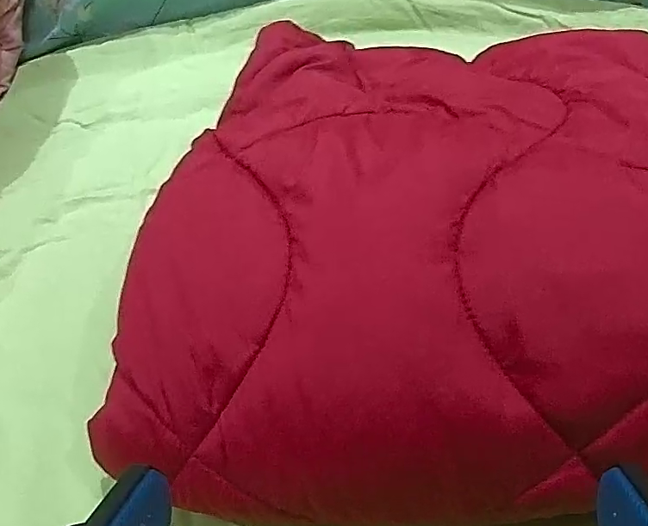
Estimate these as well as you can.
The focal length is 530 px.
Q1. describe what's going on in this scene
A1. a bulky red quilted item lies folded on a wrinkled pale green sheet, with some teal fabric and a bit of pinkish fabric along the top edge. two blue-tipped gripper fingers poke in from the bottom corners, on either side of the red bundle.

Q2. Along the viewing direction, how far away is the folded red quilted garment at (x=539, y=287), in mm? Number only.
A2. 157

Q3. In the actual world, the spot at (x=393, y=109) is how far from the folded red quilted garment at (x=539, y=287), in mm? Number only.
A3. 130

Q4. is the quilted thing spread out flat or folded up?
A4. folded up

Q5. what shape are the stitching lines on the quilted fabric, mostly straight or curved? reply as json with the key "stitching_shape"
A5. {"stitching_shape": "curved"}

